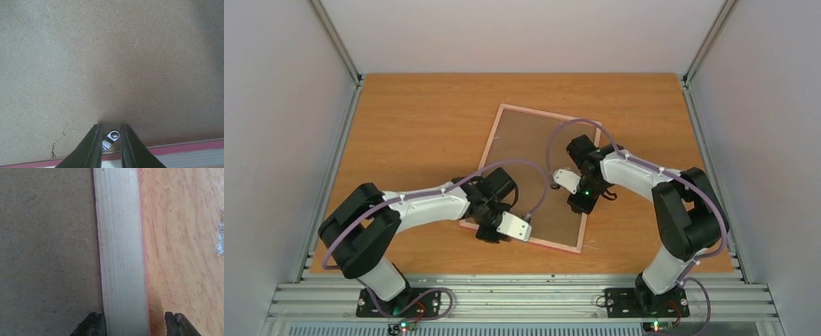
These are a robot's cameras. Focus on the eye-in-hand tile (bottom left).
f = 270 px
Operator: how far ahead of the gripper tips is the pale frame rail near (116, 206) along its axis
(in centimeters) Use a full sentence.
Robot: Measured along the approach axis, the fingertips are short of the pale frame rail near (116, 206) by 2.5 cm.
